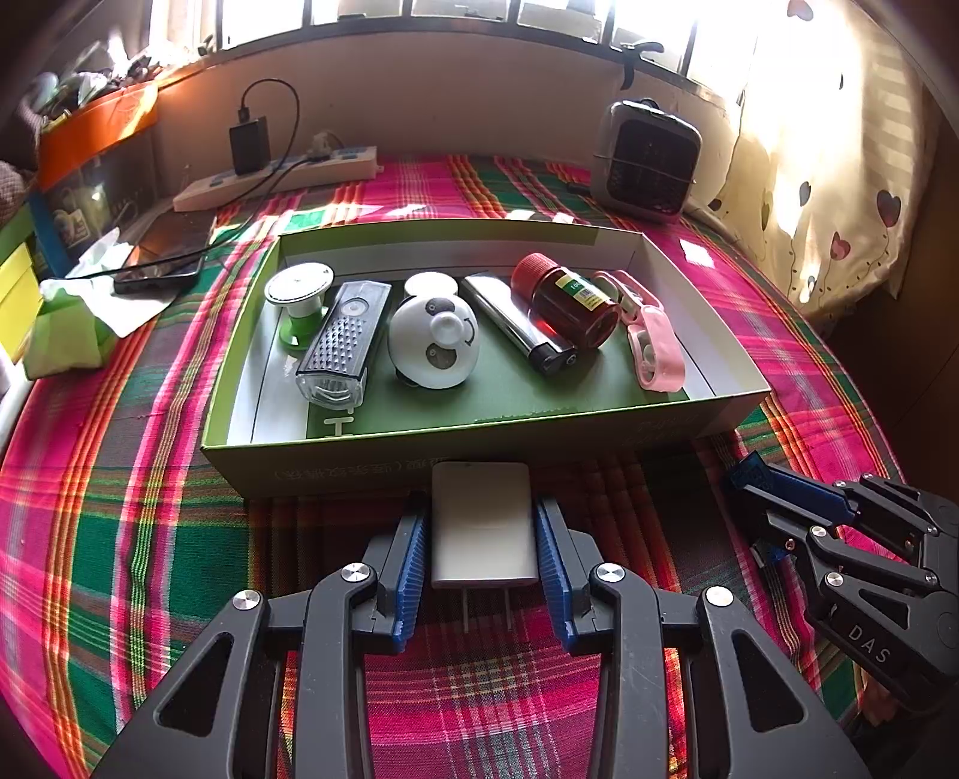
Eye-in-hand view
Q1. To centre the pink clip fan by trimming the frame, which side should I trim, right or left? Answer in JSON.
A1. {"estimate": "left"}

Q2. Which half of the frame is the better place to drop a tool that must not touch the black charger, right or left? Answer in JSON.
A2. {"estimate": "right"}

Q3. For a viewer looking at a mirror reflection of this photo, which item sits on the left-hand side, the white plug adapter or the black charger? Answer in JSON.
A3. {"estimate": "the white plug adapter"}

Q4. Judging sizes from this photo as if everything were the same distance away, would you overestimate or underestimate the size of the red-capped brown bottle at (569,299) relative to the black charger? Answer in JSON.
A4. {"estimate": "overestimate"}

